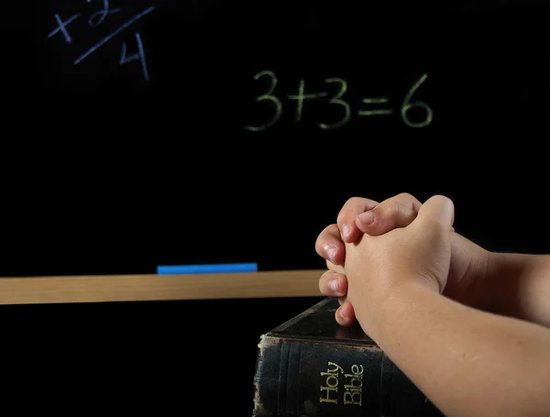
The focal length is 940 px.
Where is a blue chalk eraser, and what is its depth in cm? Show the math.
Location: (206, 268)
Endpoints: (157, 270), (257, 267)
Span in pixels = √((257 - 157)² + (270 - 267)²) = 100 px
True span ≈ 12.5 cm
Distance = focal length × true span / span in pixels = 940 × 12.5 / 100 = 117.5 cm
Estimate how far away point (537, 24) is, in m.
1.18
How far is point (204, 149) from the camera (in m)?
1.16
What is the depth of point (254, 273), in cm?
116.9
